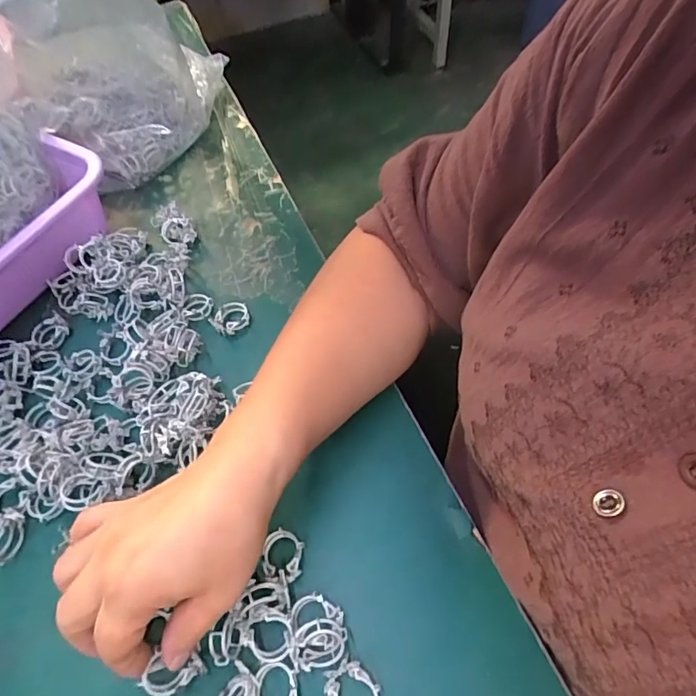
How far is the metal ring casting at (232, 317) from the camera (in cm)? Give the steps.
Endpoints: (215, 329), (247, 307)
True size ≈ 3.2 cm
Size in the image = √((247 - 215)² + (329 - 307)²) = 39 px
Focal length ≈ 480 px
Distance = focal length × true size / size in the image = 480 × 3.2 / 39 = 39.4 cm
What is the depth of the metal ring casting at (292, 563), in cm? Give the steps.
Endpoints: (283, 529), (284, 584)
True size ≈ 3.3 cm
Size in the image = √((284 - 283)² + (584 - 529)²) = 55 px
Distance = focal length × true size / size in the image = 480 × 3.3 / 55 = 28.8 cm
